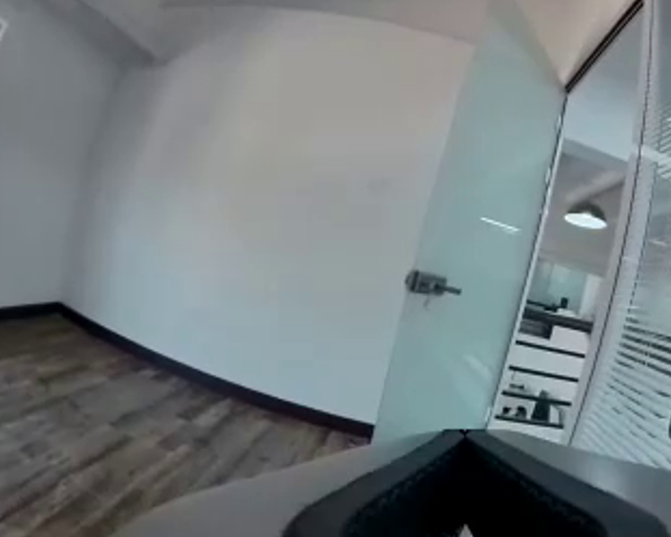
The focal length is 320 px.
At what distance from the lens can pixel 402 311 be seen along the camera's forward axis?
101.4cm

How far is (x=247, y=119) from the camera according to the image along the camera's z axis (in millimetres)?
2047

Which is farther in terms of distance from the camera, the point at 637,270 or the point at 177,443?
the point at 177,443

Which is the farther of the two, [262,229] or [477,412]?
[262,229]

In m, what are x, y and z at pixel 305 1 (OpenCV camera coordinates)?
(-0.353, -1.911, 2.078)

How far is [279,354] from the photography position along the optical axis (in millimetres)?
1998

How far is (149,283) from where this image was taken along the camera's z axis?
2250 millimetres

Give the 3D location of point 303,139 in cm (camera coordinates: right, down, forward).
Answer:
(-21.7, -76.2, 194.4)

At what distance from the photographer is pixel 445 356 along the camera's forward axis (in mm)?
1178

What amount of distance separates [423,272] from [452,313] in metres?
0.256

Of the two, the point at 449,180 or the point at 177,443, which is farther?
the point at 177,443

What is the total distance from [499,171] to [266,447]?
1.734 m

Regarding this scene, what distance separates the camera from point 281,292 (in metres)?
1.984

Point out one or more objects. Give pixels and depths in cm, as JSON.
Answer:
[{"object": "door", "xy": [471, 262], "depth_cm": 117.4}]

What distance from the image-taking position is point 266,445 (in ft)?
5.393

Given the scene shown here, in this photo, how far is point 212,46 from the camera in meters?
2.142

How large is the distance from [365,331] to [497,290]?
796 millimetres

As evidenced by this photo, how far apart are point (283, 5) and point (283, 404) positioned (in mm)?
2626
